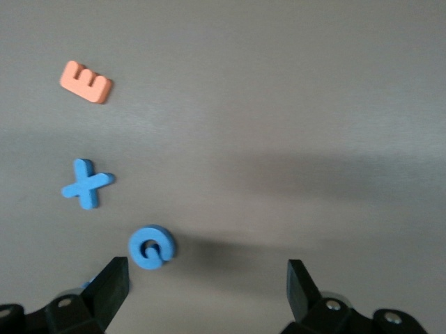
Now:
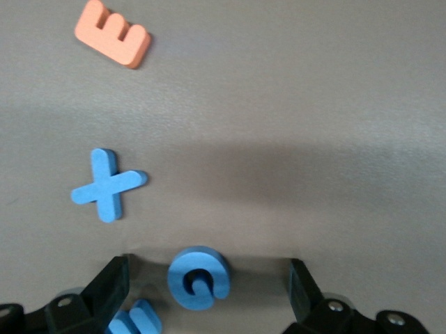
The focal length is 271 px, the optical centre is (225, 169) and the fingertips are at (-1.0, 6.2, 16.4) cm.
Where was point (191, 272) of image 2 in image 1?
[145, 241]
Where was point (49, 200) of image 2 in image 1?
[47, 196]
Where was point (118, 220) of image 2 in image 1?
[95, 208]
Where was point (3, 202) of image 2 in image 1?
[16, 199]
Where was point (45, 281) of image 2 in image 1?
[46, 254]
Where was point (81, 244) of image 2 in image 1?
[70, 226]
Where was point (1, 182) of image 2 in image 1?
[13, 185]
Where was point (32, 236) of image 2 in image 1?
[36, 222]
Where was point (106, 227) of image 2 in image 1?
[87, 214]
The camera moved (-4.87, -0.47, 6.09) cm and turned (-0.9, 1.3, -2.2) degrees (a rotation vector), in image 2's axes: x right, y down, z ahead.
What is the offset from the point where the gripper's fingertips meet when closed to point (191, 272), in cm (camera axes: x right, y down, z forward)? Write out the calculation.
Match in image 1: (145, 241)
Lens distortion: small
With the camera's turn undone = (145, 241) rotated by (0.9, -1.3, 2.2) degrees = (136, 234)
Parallax in x = 136 - 191 = -55 px
Pixels from centre = 136 - 225 = -89 px
Depth = (focal length * move right - pixels from centre * move ahead) / parallax = (271 * (-4.87) - (-89) * 6.09) / (-55) = (-1319.77 - (-542.01)) / (-55) = -777.76 / (-55) = 14.1 cm
Right of the camera = (x - centre x) * depth / focal length = (191 - 225) * 14.1 / 271 = -1.8 cm
Down from the camera = (y - centre y) * depth / focal length = (272 - 169) * 14.1 / 271 = 5.4 cm
Offset = (right, down, depth) - fingertips = (-1.8, 5.4, 14.1) - (-1.0, 6.2, 16.4) = (-0.8, -0.8, -2.3) cm
Would the fingertips close on that exact spot? maybe
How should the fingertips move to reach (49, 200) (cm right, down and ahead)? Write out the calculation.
Match in image 1: (47, 196)
Lens distortion: small
With the camera's turn undone = (47, 196) rotated by (0.9, -1.3, 2.2) degrees = (37, 185)
Parallax in y = 185 - 200 = -15 px
Pixels from centre = 185 - 169 = 16 px
Depth = (focal length * move down - pixels from centre * move ahead) / parallax = (271 * (-0.47) - 16 * 6.09) / (-15) = (-127.37 - 97.44) / (-15) = -224.81 / (-15) = 15.0 cm
Right of the camera = (x - centre x) * depth / focal length = (49 - 225) * 15.0 / 271 = -9.7 cm
Down from the camera = (y - centre y) * depth / focal length = (200 - 169) * 15.0 / 271 = 1.7 cm
Offset = (right, down, depth) - fingertips = (-9.7, 1.7, 15.0) - (-1.0, 6.2, 16.4) = (-8.7, -4.5, -1.4) cm
Would the fingertips close on that exact spot? no
